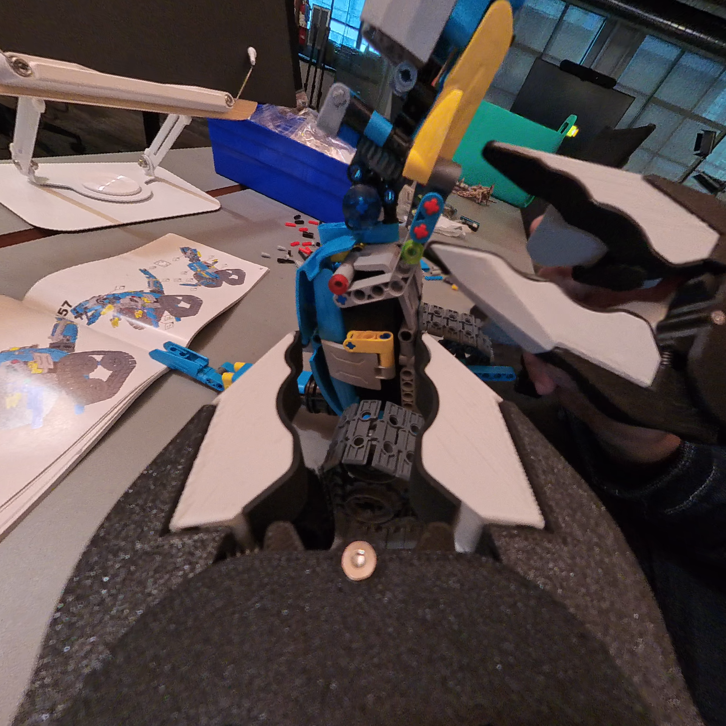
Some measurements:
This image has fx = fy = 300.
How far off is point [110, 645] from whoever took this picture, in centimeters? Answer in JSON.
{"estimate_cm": 4.5}
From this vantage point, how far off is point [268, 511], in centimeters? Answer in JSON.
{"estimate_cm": 6.6}
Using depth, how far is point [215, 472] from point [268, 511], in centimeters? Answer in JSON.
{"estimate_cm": 1.6}
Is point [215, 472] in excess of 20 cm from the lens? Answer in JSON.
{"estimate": false}
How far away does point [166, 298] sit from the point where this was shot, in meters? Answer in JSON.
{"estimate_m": 0.278}
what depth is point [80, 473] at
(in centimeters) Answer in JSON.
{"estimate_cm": 17.5}
